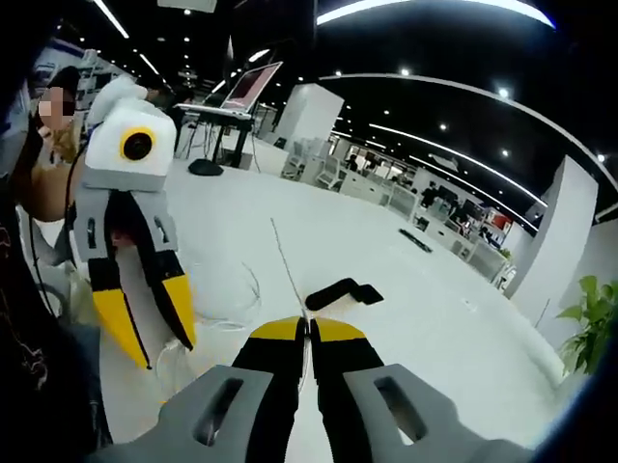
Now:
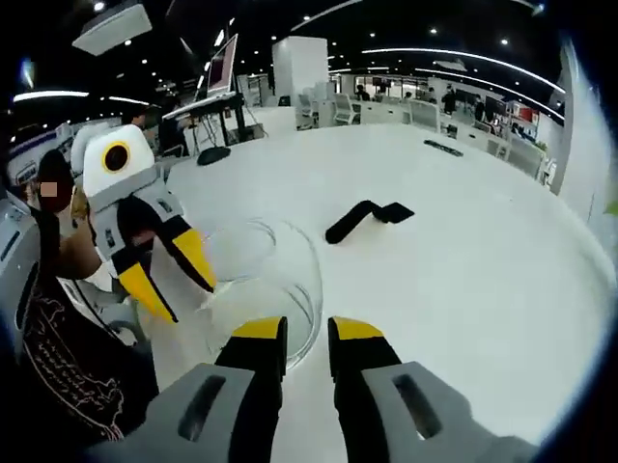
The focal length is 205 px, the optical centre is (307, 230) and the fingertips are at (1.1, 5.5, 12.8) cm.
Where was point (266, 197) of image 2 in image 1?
[251, 238]
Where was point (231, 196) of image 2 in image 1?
[216, 221]
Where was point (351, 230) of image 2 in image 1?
[331, 301]
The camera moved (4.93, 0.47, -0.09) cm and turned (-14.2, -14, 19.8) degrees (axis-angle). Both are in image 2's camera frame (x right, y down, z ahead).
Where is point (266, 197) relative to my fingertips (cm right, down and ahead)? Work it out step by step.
Same point in image 1: (251, 238)
Lens distortion: small
Corrected for the turn = (251, 238) rotated by (14.2, 14, -19.8) degrees = (299, 198)
Shift in x = 299 − 266 = 33 px
Pixels from centre = 299 − 307 = -8 px
Depth = (focal length × move right − pixels from centre × move ahead) / shift = (205 × 4.93 − (-8) × (-0.09)) / 33 = (1010.65 − 0.72) / 33 = 1009.93 / 33 = 30.6 cm
Right of the camera ≈ -6.3 cm
Down from the camera ≈ -5.1 cm
From the fingertips = (right, down, depth) − fingertips = (-6.3, -5.1, 30.6) − (1.1, 5.5, 12.8) = (-7.4, -10.6, 17.8) cm
Between the fingers? no
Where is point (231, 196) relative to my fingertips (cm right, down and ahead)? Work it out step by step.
Same point in image 1: (216, 221)
Lens distortion: small
Corrected for the turn = (216, 221) rotated by (14.2, 14, -19.8) degrees = (263, 194)
Shift in x = 263 − 231 = 32 px
Pixels from centre = 263 − 307 = -44 px
Depth = (focal length × move right − pixels from centre × move ahead) / shift = (205 × 4.93 − (-44) × (-0.09)) / 32 = (1010.65 − 3.96) / 32 = 1006.69 / 32 = 31.5 cm
Right of the camera ≈ -12.4 cm
Down from the camera ≈ -5.6 cm
From the fingertips = (right, down, depth) − fingertips = (-12.4, -5.6, 31.5) − (1.1, 5.5, 12.8) = (-13.5, -11.1, 18.7) cm
Between the fingers? no
